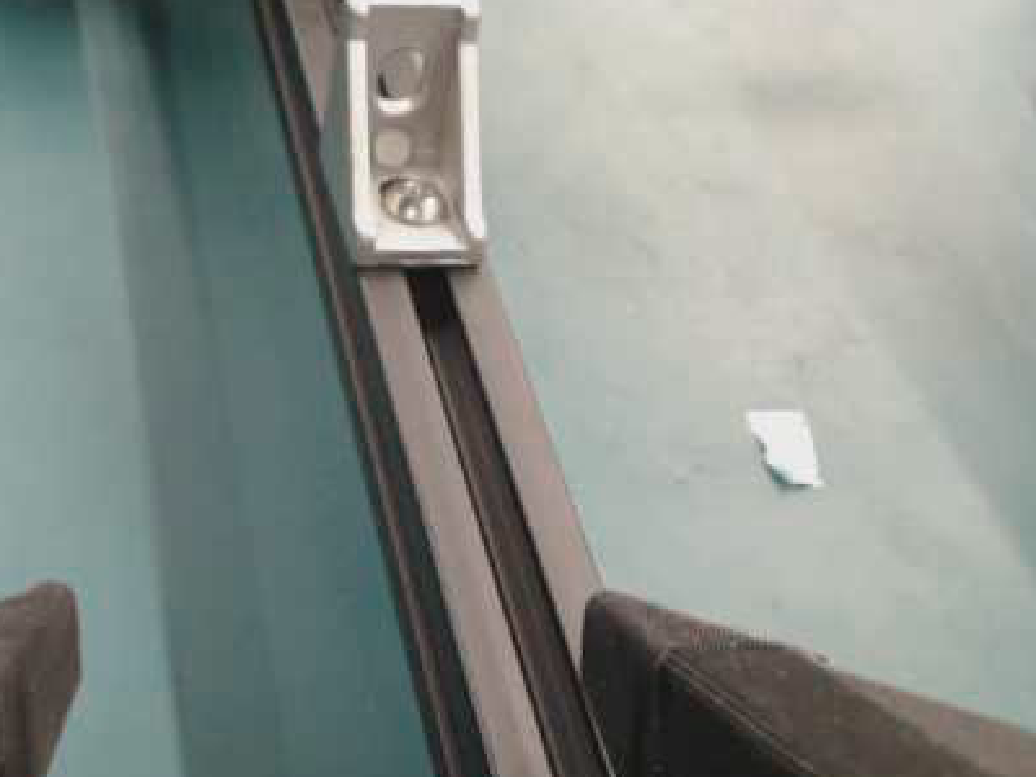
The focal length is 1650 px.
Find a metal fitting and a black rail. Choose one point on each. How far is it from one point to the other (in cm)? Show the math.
Metal fitting: at (418, 123), depth ~ 24.1 cm
Black rail: at (459, 542), depth ~ 19.5 cm
Gap in the image plane ~ 6.2 cm
Depth gap = 24.1 - 19.5 = 4.6 cm
Straight-line distance = sqrt(gap in the image plane**2 + depth gap**2) = sqrt(6.2**2 + 4.6**2) = 7.7 cm
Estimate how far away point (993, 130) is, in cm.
35.3
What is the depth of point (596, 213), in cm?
31.3
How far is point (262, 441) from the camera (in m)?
0.257
